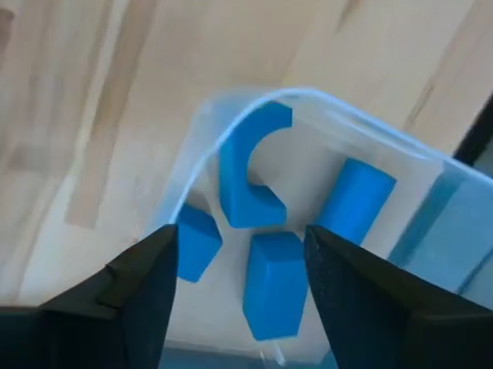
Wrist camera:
Operator: Is 30 centimeters more than the distance from the fingertips to the blue block located at (278,286)?
Robot: yep
